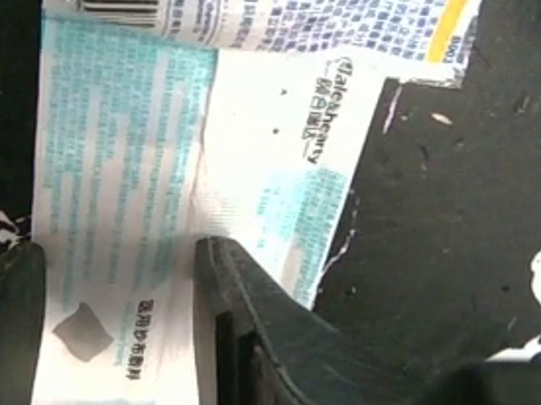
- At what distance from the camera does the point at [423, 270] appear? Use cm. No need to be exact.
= 17
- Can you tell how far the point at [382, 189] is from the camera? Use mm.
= 154
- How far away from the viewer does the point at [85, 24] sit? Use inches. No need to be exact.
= 5
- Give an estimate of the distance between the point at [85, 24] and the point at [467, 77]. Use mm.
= 68
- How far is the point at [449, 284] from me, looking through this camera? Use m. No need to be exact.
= 0.17
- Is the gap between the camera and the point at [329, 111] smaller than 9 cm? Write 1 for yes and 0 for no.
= 0
